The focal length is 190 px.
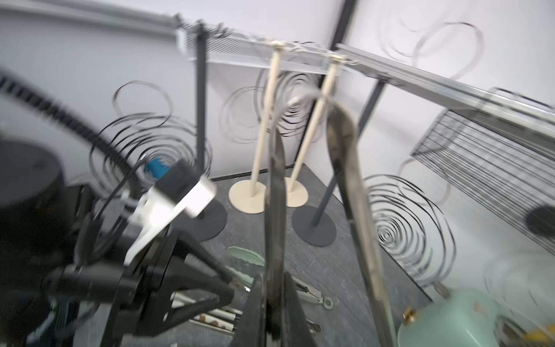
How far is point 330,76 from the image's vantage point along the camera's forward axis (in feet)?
1.524

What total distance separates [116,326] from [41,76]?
1.611ft

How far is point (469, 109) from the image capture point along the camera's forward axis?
15.28 inches

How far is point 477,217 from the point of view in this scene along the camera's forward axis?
43.1 centimetres

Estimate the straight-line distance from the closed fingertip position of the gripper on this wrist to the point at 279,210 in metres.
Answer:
0.038

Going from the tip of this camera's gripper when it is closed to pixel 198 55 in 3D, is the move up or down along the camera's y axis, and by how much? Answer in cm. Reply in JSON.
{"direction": "up", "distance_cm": 22.1}

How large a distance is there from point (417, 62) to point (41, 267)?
70.9cm

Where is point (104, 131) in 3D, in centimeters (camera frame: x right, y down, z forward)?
(-41.3, -9.5, 47.8)

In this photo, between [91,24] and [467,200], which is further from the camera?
[467,200]

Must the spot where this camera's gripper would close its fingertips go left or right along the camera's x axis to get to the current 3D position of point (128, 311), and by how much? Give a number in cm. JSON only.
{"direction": "left", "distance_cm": 11.2}

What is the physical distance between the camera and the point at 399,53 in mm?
510

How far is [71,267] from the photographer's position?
0.507ft

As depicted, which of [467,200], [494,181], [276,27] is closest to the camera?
[494,181]

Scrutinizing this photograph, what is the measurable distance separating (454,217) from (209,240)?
59.7cm

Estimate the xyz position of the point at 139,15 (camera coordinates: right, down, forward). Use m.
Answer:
(-0.258, -0.285, 0.378)

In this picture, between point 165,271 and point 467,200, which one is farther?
point 467,200

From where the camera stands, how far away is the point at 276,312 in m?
0.076

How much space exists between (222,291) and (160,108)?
1.579ft

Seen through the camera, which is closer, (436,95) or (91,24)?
(91,24)

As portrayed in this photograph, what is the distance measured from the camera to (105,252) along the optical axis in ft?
0.540

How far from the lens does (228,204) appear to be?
0.578 m

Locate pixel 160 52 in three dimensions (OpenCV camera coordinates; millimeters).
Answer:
(-256, -258, 447)

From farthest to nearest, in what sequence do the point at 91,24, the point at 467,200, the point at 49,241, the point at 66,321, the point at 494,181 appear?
the point at 467,200, the point at 494,181, the point at 91,24, the point at 66,321, the point at 49,241

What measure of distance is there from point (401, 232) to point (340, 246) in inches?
7.49

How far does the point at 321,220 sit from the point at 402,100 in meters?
0.388

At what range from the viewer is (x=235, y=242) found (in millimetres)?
492

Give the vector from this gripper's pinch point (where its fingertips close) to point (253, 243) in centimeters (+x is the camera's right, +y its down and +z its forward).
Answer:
(-4.8, 12.0, 40.5)
